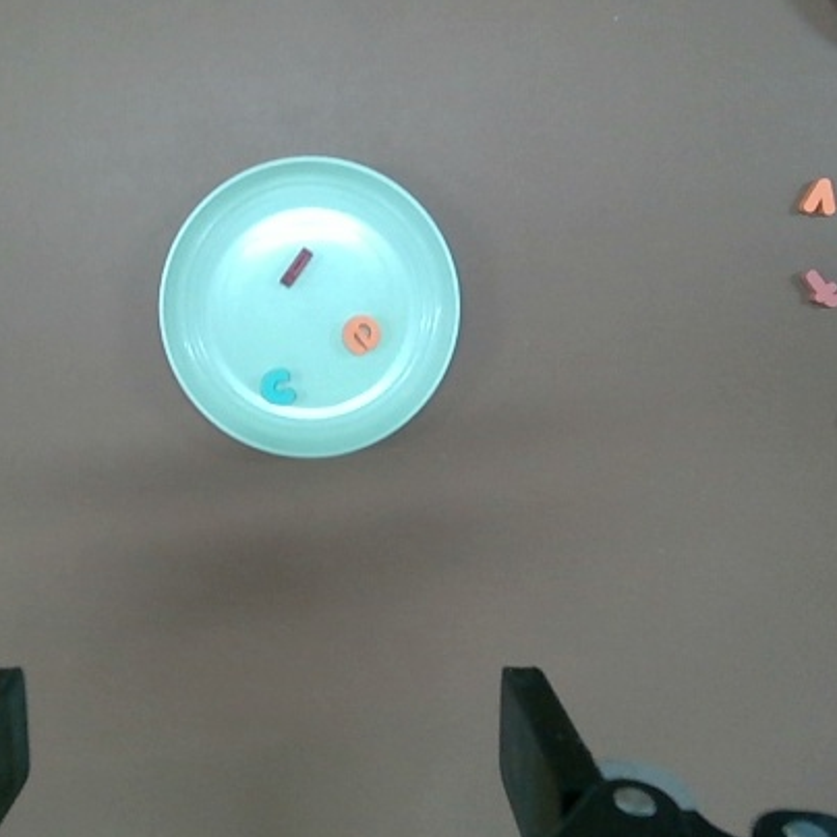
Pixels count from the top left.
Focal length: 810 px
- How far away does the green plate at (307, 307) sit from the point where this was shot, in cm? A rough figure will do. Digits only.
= 54
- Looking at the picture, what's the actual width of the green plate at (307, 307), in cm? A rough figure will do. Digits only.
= 20
